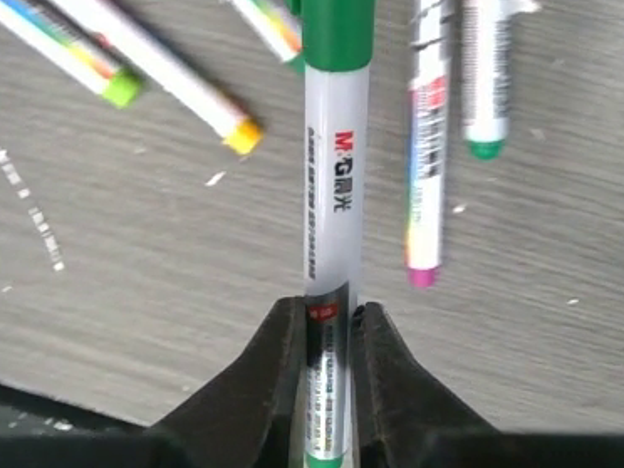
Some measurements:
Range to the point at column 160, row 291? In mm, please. 262
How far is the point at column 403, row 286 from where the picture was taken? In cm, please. 24.3
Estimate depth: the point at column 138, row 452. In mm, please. 40
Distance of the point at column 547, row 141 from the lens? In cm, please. 21.2
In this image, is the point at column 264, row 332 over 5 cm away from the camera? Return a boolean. True
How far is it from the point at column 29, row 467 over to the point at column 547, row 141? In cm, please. 20.0
